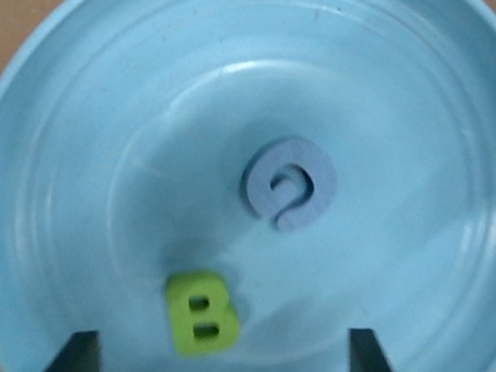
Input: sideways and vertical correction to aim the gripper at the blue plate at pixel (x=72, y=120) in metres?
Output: left by 0.050, then up by 0.073
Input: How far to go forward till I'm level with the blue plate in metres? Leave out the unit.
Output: 0.010
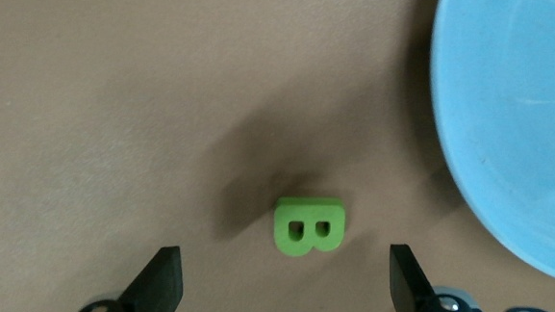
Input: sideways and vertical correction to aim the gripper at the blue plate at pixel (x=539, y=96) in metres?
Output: right by 0.109, then up by 0.069
